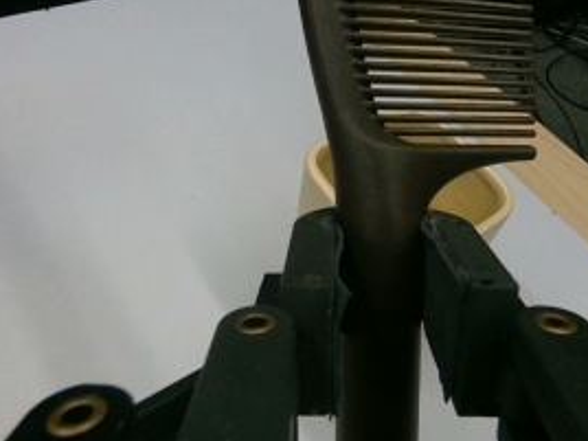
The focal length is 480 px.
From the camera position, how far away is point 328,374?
76 millimetres

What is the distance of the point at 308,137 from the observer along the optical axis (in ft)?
1.256

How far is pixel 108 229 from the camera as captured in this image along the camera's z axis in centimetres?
32.4

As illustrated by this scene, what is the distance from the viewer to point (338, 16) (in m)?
0.094

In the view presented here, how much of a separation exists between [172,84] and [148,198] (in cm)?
11.8

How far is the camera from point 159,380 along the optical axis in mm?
269

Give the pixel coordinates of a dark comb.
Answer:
(391, 156)

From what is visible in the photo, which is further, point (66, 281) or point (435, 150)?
point (66, 281)

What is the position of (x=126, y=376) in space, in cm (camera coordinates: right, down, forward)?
(-9.1, 8.5, 27.0)

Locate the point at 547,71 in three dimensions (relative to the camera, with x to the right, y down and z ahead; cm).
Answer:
(88.7, -52.3, 158.6)

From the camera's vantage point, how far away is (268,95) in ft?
1.338

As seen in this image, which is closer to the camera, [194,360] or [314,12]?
[314,12]

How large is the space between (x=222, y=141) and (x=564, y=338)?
13.14 inches

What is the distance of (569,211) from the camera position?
38.0 centimetres

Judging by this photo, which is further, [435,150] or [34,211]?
[34,211]

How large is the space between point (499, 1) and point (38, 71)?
0.402m

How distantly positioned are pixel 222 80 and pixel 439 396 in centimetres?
30.2

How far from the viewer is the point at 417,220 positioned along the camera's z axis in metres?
0.093
